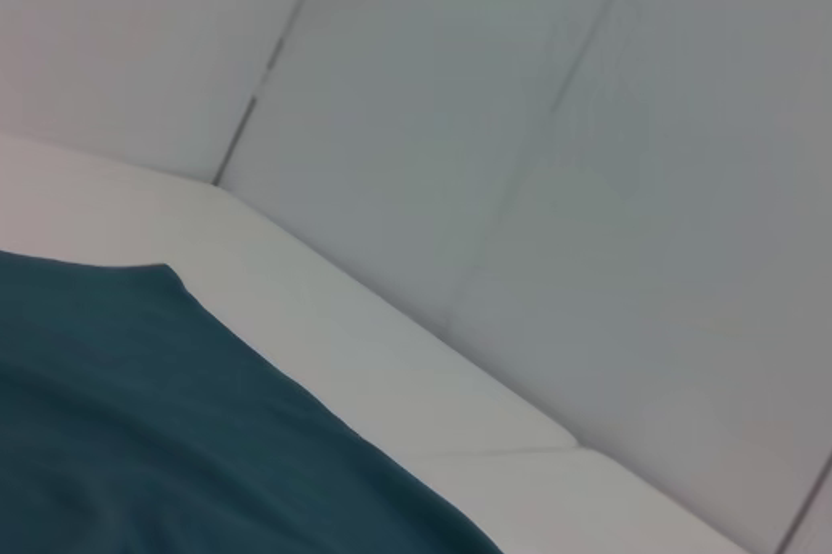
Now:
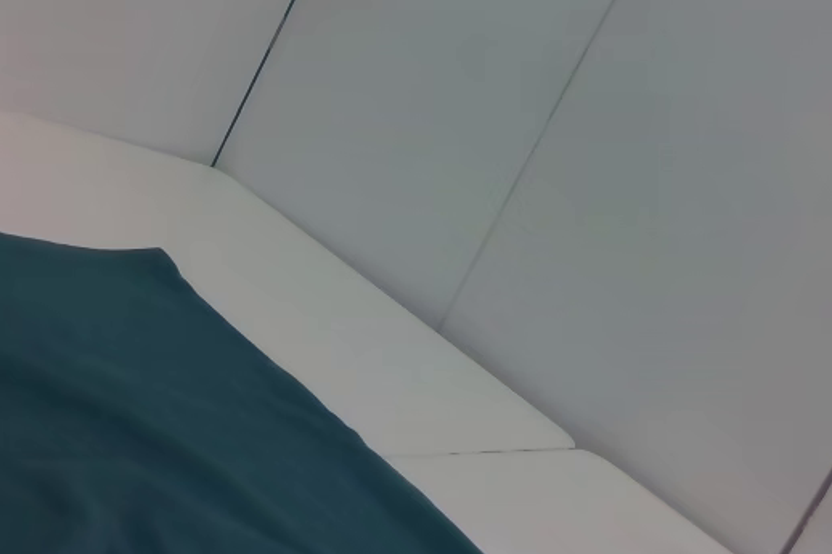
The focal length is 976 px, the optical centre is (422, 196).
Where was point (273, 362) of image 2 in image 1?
[278, 369]
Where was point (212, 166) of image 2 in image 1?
[215, 184]
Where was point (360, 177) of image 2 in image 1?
[359, 189]
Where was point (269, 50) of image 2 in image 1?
[266, 68]
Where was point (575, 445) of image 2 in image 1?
[578, 444]
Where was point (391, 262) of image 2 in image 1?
[392, 271]
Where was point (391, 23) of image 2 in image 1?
[384, 37]
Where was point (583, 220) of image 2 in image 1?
[579, 223]
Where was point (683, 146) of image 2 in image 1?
[673, 147]
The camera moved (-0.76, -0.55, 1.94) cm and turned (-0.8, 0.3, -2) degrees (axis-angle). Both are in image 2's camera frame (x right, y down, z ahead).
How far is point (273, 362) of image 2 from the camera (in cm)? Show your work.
Match in image 1: (278, 369)
Lens distortion: small
Without the rotation = (278, 369) rotated by (0.8, -0.3, 2) degrees = (267, 350)
Parallax in y = 350 − 362 = -12 px
Pixels from centre = 350 − 196 = 154 px
Depth = (focal length × move down − pixels from centre × move ahead) / parallax = (976 × (-0.55) − 154 × 1.94) / (-12) = (-536.8 − 298.76) / (-12) = -835.56 / (-12) = 69.6 cm
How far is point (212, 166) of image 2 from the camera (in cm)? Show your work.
Match in image 1: (215, 184)
Lens distortion: small
Without the rotation = (215, 184) rotated by (0.8, -0.3, 2) degrees = (210, 163)
Parallax in y = 163 − 166 = -3 px, too small to triangulate
Estimated depth ≈ 123.5 cm
